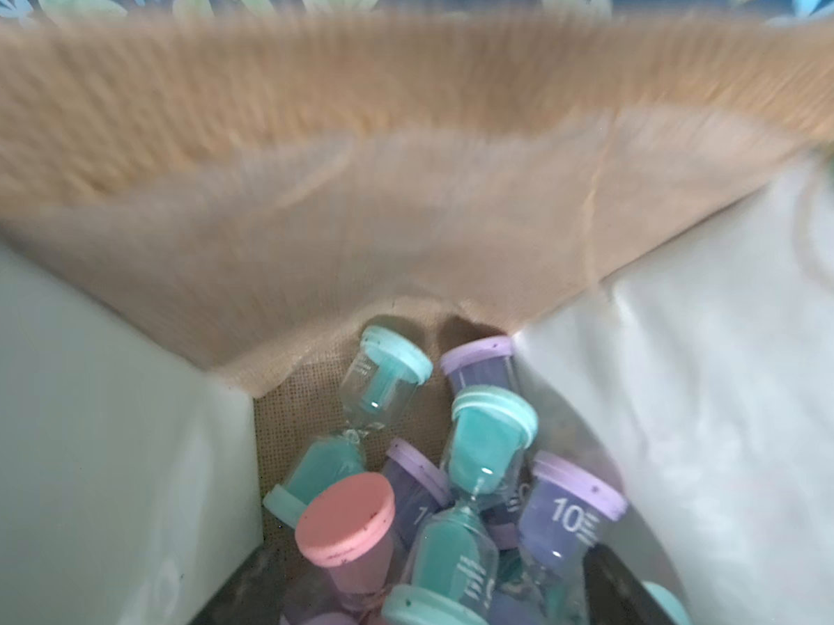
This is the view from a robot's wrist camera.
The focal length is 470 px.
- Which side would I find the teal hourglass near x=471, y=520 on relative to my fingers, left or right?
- Right for the teal hourglass near x=471, y=520.
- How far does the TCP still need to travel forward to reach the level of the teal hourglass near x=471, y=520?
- About 0.073 meters, forward only.
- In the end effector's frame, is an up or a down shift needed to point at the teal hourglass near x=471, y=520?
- Move the gripper down.
